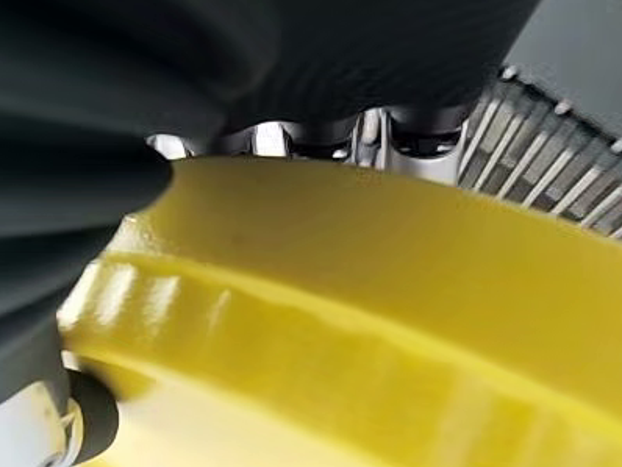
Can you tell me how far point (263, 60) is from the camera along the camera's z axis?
6.9 cm

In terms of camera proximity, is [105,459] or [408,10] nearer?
[408,10]

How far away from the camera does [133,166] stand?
0.06 meters

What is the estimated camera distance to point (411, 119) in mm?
115

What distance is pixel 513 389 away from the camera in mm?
76

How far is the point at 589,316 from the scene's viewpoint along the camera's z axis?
0.259ft

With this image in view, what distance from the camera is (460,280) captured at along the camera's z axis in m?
0.08

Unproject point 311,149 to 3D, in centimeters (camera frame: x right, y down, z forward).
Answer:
(0.0, -2.0, 12.0)

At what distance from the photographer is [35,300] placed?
2.56 inches

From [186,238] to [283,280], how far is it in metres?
0.02

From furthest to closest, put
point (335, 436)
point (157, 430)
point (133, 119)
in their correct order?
point (157, 430) > point (335, 436) > point (133, 119)

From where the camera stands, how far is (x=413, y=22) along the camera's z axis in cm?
7.7

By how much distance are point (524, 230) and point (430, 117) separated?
37 mm

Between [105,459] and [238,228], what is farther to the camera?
[105,459]

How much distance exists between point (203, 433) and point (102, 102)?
9.9 cm

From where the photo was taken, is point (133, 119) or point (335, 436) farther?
point (335, 436)

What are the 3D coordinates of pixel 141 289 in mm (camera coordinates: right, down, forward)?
(-34, 11, 95)

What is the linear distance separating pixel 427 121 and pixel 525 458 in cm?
6.9

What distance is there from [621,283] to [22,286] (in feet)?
0.29

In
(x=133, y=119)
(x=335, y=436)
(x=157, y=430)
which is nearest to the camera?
(x=133, y=119)

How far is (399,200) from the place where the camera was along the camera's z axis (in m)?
0.09

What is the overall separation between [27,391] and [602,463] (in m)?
0.09

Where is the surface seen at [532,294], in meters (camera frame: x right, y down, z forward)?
(0.034, 0.010, 0.080)
